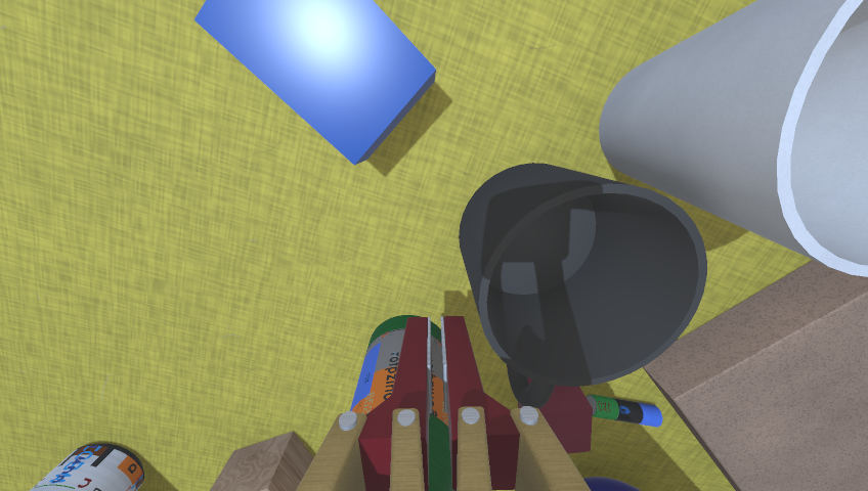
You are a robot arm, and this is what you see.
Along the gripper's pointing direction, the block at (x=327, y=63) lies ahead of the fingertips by 1.2 inches.
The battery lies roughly 6.8 inches from the fingertips.
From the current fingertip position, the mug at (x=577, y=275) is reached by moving 3.3 inches right, 0.1 inches up and 2.2 inches forward.
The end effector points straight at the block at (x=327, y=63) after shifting 1.7 inches left and 4.3 inches up.
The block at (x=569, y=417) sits 4.5 inches from the gripper's fingertips.
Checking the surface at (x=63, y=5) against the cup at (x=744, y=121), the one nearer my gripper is the cup at (x=744, y=121).
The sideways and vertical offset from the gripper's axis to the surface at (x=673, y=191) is 3.7 inches right and 2.4 inches up.
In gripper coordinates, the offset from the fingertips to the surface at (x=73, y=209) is 7.9 inches left, 1.7 inches up and 2.4 inches forward.
